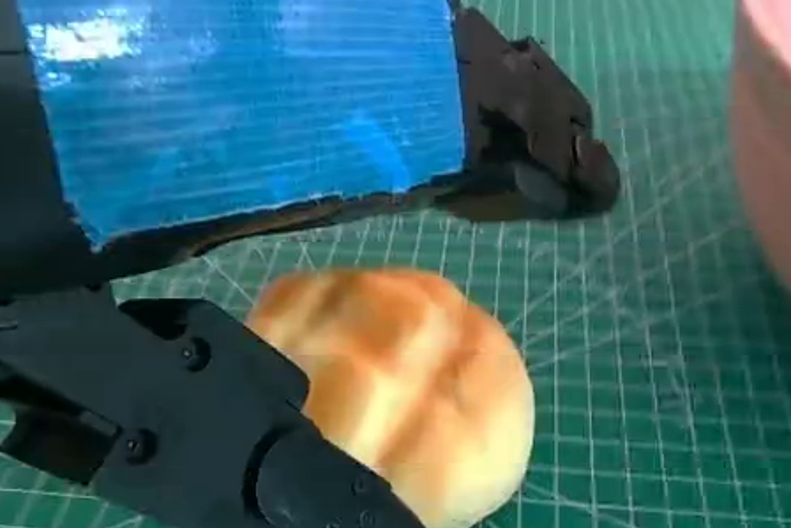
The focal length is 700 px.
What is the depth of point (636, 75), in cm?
32.1
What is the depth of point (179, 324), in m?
0.082
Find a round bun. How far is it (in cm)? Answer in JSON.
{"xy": [403, 391], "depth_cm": 14.7}
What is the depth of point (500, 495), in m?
0.157
